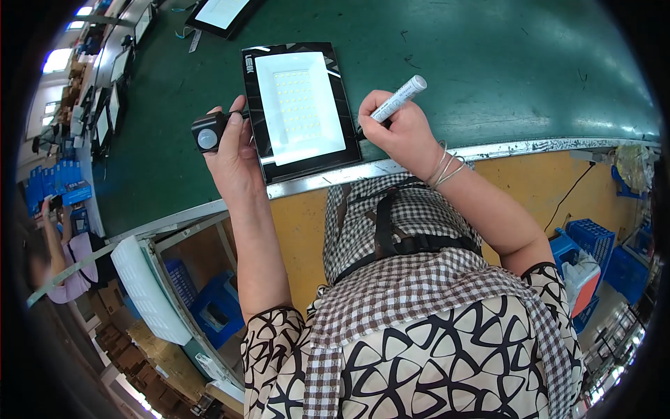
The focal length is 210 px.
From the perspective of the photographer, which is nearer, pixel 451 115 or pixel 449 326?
pixel 449 326

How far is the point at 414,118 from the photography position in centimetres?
20.5

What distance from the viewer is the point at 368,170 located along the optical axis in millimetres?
297

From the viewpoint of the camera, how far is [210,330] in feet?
3.30

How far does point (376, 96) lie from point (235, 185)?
0.592ft

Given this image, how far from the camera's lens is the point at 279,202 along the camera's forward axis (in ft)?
3.89

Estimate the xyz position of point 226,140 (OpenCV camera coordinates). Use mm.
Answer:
(-123, -73, 195)

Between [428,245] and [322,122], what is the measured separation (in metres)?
0.21

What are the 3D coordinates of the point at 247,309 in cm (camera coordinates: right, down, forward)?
(-14.5, 15.3, 27.9)

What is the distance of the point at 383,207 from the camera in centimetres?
34.2

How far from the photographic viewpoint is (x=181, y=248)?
5.203 ft

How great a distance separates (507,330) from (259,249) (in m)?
0.28

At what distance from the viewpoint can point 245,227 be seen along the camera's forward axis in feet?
0.77

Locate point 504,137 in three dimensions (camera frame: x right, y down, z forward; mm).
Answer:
(261, -115, 256)

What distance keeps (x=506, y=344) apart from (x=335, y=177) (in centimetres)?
29.1

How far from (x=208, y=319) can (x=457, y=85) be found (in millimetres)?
1553

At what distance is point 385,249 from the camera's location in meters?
0.28

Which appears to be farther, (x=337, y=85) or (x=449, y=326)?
(x=337, y=85)

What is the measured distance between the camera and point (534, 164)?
2.914 feet

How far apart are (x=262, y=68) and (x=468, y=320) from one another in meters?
0.35
